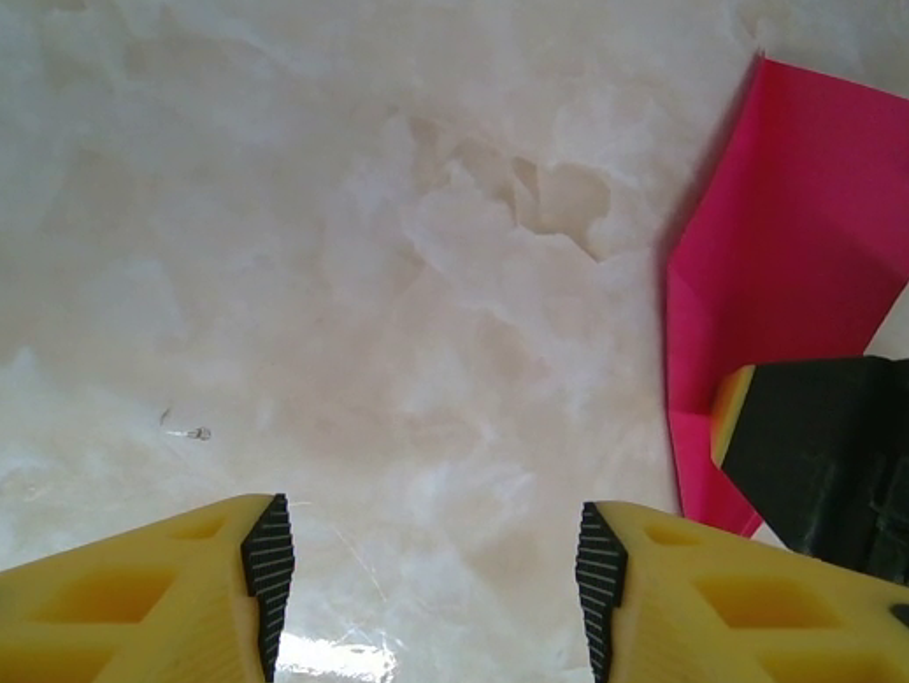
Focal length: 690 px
Laterally, the paper at (802, 216) lies away from the gripper tips by 13 cm to the right.
The axial distance from the jaws to the paper at (802, 216) is 15 cm.
